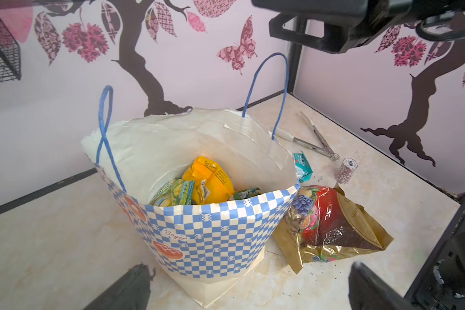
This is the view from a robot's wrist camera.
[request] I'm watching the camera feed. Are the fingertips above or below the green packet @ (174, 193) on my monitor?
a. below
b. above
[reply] a.
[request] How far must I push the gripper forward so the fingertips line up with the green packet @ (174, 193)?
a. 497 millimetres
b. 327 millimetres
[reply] b.
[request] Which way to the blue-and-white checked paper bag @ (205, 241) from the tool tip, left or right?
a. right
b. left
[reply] b.
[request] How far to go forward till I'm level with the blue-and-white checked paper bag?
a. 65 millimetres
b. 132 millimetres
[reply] b.
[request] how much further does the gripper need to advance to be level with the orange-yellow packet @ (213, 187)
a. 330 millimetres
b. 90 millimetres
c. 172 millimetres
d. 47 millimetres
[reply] a.
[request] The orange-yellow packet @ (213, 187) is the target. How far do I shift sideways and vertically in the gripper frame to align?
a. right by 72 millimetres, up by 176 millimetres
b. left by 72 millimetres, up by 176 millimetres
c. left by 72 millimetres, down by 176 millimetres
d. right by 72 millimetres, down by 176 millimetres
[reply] c.
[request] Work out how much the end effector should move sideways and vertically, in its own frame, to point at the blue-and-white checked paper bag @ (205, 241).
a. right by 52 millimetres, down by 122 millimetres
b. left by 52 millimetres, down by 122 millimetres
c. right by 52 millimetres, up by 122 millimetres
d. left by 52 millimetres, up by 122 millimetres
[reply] b.
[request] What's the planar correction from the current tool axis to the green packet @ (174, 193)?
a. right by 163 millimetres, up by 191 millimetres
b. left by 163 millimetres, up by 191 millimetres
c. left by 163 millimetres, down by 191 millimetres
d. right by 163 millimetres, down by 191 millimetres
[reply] c.
